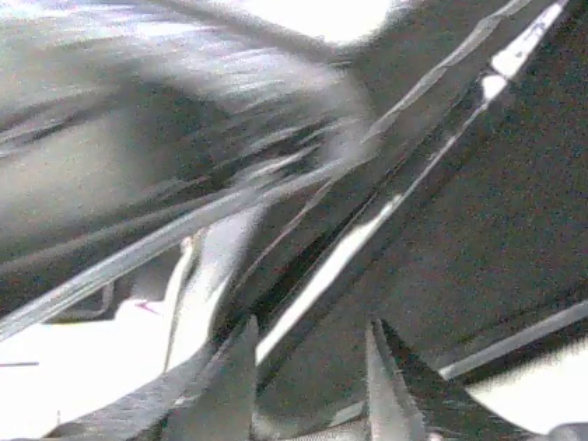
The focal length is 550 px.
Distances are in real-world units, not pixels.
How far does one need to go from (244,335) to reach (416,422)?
0.200ft

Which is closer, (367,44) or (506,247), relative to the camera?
(367,44)

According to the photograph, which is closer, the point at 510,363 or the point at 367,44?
the point at 367,44

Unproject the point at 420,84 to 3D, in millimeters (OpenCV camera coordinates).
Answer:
(19, -20, 81)

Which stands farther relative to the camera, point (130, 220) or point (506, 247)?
point (506, 247)

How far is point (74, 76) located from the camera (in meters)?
0.07

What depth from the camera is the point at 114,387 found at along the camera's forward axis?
0.59 m

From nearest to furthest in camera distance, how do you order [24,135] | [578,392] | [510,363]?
[24,135]
[578,392]
[510,363]

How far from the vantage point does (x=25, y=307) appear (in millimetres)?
85

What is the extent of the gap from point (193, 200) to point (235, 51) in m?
0.02

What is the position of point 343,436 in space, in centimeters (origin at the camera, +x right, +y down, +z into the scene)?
(2.4, 10.3, 25.4)

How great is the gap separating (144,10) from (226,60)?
11 millimetres

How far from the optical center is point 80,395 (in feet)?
2.33

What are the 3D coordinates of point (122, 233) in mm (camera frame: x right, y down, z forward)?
(-25, 2, 84)

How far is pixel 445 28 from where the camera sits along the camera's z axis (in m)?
0.08

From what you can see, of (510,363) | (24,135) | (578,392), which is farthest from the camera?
(510,363)

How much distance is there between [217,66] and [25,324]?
0.05m

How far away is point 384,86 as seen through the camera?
0.260ft

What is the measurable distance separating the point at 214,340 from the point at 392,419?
0.168 feet

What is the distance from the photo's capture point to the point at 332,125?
0.252 ft

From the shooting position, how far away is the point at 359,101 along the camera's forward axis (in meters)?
0.08

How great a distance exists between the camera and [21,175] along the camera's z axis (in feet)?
0.25

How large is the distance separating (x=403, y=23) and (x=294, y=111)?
0.83 inches
